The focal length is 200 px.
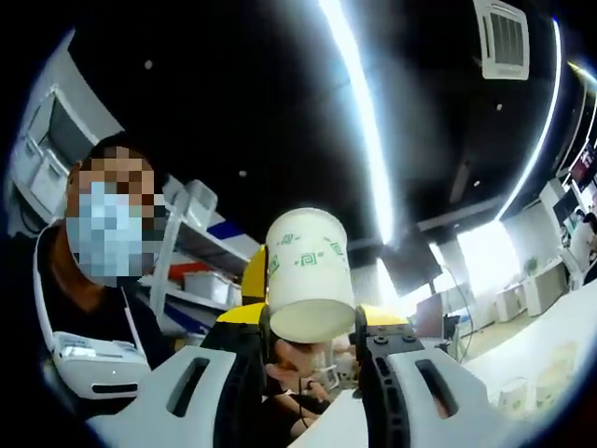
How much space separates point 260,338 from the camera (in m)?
0.074

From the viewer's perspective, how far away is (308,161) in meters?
2.153

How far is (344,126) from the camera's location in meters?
1.803

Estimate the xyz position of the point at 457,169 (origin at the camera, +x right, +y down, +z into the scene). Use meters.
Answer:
(2.267, -0.727, 2.375)

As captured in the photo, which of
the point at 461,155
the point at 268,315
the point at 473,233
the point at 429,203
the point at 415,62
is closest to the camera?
the point at 268,315

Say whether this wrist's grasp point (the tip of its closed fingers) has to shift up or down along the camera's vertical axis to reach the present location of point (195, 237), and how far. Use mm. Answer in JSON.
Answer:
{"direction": "down", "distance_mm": 126}

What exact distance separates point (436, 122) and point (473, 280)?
13.095ft

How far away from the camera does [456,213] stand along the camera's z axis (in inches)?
137.31

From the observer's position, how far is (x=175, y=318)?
1401mm

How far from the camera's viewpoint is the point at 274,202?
2.675 m

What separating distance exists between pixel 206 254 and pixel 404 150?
2.545 metres

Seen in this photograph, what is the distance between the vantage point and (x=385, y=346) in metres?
0.066

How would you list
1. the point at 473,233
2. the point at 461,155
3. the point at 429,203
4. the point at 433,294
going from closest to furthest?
the point at 433,294 → the point at 461,155 → the point at 429,203 → the point at 473,233

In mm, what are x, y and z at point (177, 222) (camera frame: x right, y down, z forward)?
(-996, 46, 1243)

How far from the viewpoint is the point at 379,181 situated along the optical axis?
7.368ft

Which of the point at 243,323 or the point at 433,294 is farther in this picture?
the point at 433,294

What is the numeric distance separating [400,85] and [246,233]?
9.968 ft

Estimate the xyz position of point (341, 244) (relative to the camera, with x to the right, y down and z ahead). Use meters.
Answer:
(0.024, 0.021, 0.150)

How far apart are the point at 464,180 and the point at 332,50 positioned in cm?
290.7

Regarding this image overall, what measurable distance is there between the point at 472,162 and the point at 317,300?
3.409 meters

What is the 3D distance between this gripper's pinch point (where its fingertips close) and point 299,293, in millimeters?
33

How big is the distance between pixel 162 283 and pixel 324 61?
6.674ft

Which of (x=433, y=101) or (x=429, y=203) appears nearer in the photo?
(x=433, y=101)

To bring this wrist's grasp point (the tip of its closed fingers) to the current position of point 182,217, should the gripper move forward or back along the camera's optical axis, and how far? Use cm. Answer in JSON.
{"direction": "forward", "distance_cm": 115.9}

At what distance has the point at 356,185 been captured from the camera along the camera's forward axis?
2524 millimetres

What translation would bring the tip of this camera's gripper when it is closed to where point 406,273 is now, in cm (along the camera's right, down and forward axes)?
(52.0, 26.3, 84.9)
